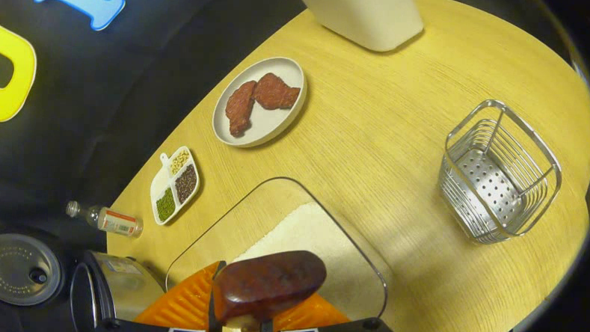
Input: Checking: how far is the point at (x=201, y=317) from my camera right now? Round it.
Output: 7 centimetres
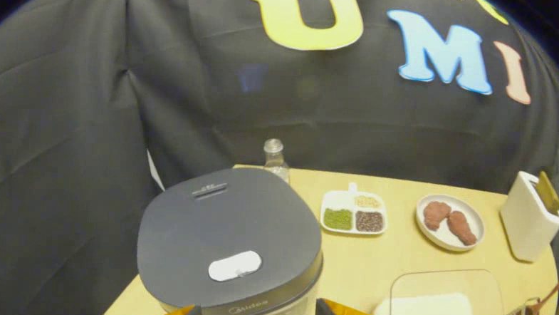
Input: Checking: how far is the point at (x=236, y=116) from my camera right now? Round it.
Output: 76 centimetres
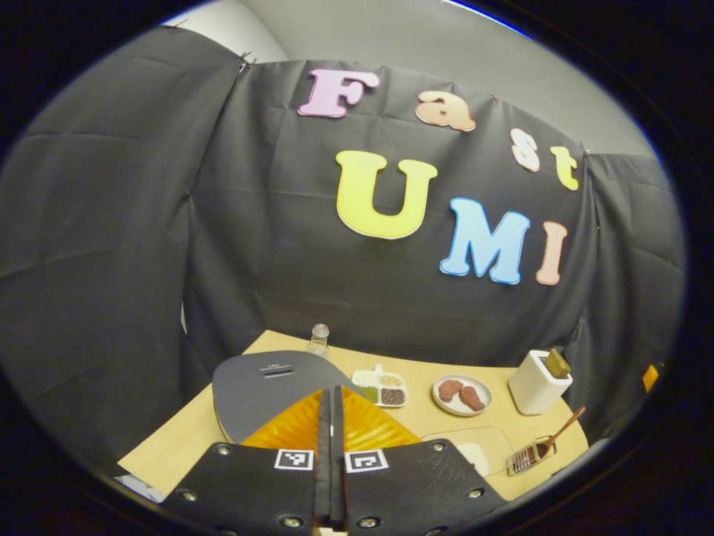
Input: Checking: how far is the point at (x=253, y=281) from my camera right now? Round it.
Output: 81 centimetres
